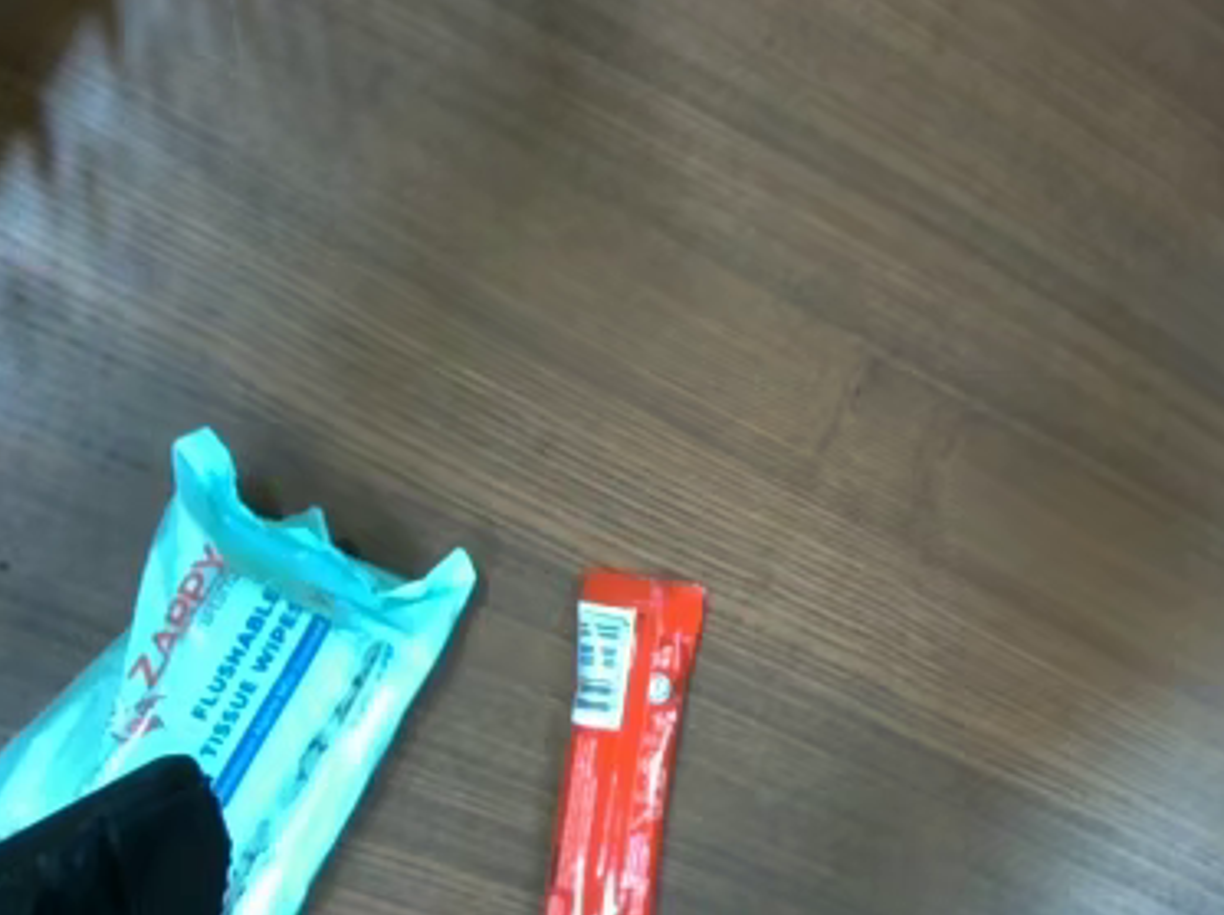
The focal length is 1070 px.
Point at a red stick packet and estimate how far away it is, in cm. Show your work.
Pixel: (641, 614)
Edges: (563, 797), (664, 809)
Span in the image = sqrt((664 - 563)**2 + (809 - 797)**2) = 102 px
Physical span ~ 2.7 cm
Distance from the camera = focal length * physical span / span in the image = 1070 * 2.7 / 102 = 28.3 cm
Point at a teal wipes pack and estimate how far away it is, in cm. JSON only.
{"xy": [264, 670], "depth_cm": 24.1}
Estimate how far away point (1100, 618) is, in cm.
35.7
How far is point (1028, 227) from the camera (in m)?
0.36
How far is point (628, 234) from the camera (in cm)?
31.5
